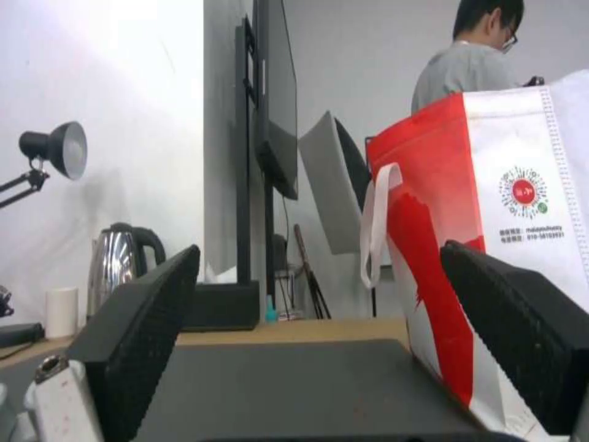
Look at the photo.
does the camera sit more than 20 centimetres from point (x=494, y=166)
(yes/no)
Yes.
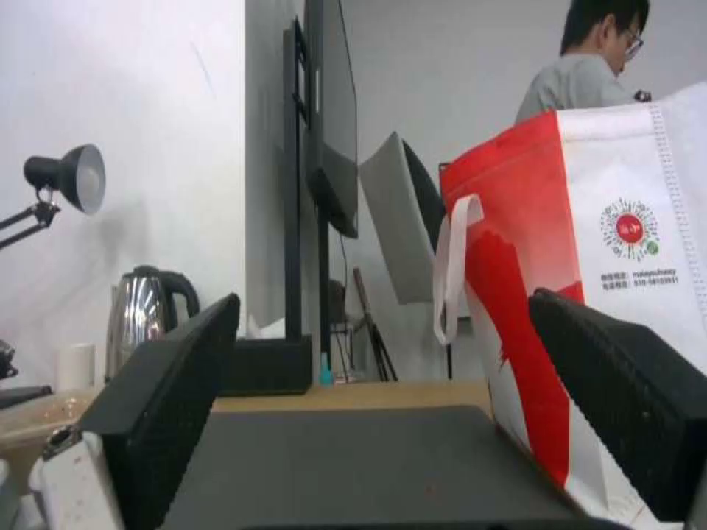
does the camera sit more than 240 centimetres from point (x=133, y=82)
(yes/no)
No.
